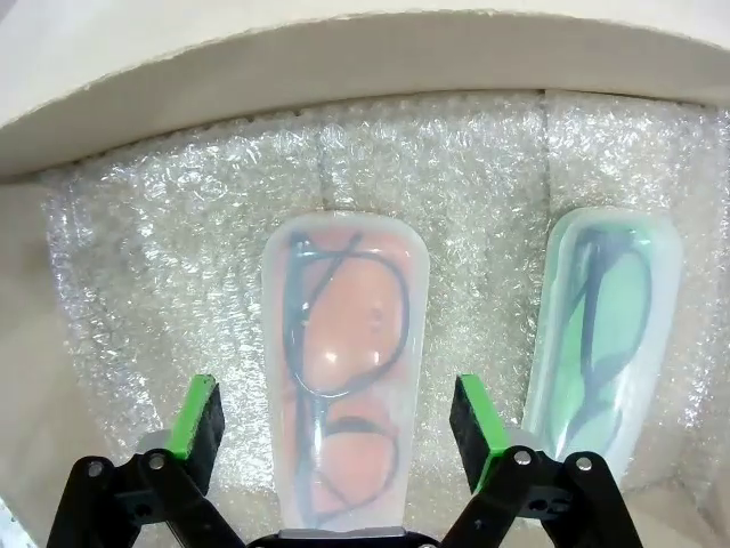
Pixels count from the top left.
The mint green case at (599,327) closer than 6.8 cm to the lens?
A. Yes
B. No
B

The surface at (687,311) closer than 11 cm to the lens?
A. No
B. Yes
A

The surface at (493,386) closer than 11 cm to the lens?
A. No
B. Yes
A

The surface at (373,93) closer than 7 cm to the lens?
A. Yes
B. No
B

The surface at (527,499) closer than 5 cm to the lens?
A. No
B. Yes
A

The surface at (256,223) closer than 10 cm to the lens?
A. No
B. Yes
A

